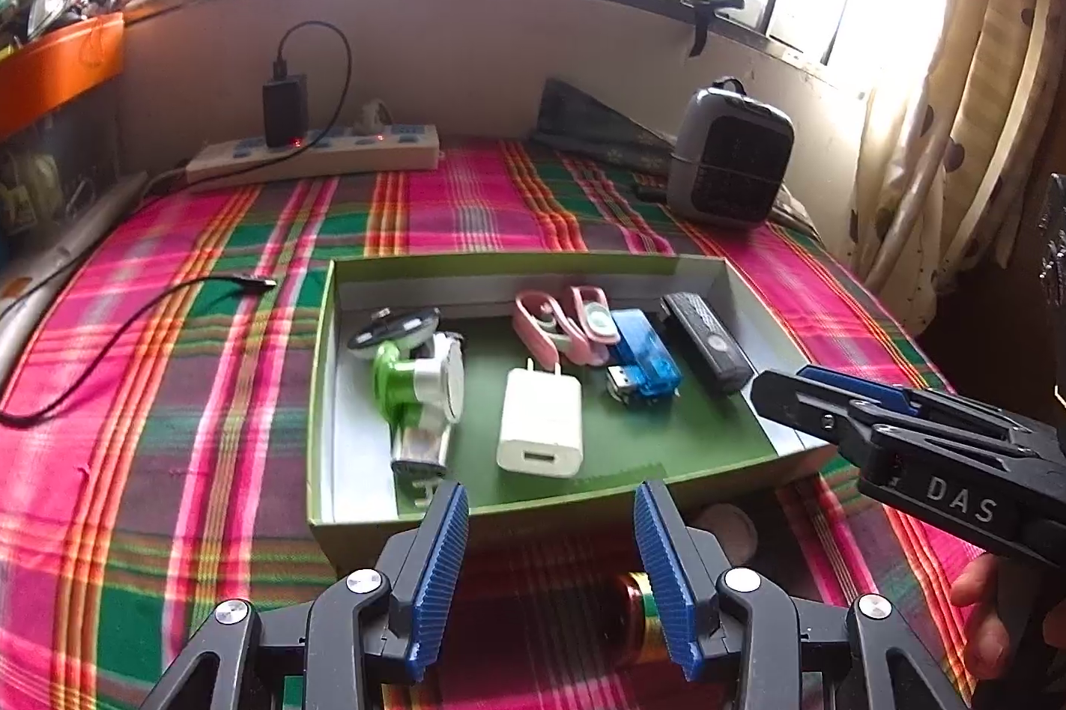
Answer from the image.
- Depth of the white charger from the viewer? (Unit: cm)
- 18.9 cm.
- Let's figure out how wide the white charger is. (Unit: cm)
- 3.2 cm.
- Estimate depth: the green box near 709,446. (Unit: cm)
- 21.7 cm.
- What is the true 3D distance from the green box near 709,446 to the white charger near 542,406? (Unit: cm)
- 8.9 cm.
